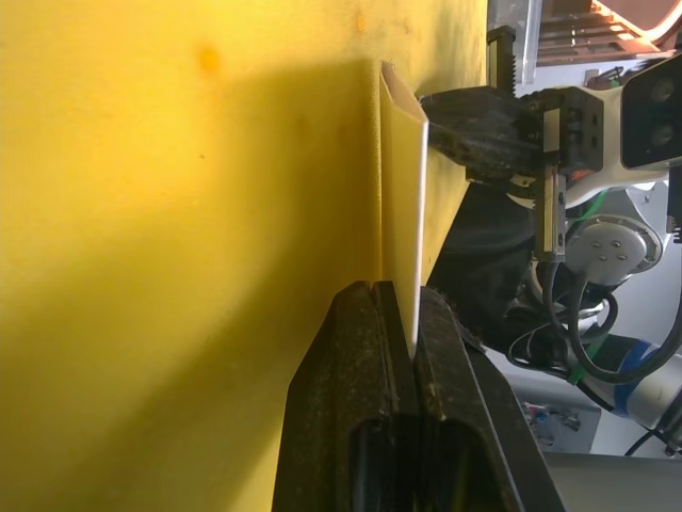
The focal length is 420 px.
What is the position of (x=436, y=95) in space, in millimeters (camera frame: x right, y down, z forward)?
(36, -62, 160)

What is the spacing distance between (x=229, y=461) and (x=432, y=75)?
0.175 meters

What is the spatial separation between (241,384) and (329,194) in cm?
4.8

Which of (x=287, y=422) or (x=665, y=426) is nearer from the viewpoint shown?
(x=287, y=422)

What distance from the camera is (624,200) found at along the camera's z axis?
0.239m

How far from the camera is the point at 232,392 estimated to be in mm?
76

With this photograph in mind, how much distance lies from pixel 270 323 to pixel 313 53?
5.8 centimetres

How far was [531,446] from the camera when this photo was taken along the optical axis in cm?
5.7

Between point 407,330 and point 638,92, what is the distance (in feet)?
0.564

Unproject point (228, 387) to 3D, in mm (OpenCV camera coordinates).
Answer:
(-20, 23, 75)

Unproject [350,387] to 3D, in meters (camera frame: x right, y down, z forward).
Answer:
(0.001, 0.019, 0.061)

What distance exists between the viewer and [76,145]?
50mm

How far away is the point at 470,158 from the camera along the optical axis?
171mm

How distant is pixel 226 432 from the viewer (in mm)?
75

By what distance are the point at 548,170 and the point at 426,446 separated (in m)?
0.164

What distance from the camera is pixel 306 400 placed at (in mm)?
64

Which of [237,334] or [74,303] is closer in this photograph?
[74,303]

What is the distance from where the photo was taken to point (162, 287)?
6.3 centimetres

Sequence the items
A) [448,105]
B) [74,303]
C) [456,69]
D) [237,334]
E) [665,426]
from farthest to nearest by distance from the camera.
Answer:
[665,426] → [456,69] → [448,105] → [237,334] → [74,303]

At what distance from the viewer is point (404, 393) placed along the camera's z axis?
0.200 ft

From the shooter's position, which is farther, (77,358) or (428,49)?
(428,49)

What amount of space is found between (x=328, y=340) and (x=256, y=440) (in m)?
0.027

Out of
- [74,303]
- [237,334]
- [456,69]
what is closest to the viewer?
[74,303]
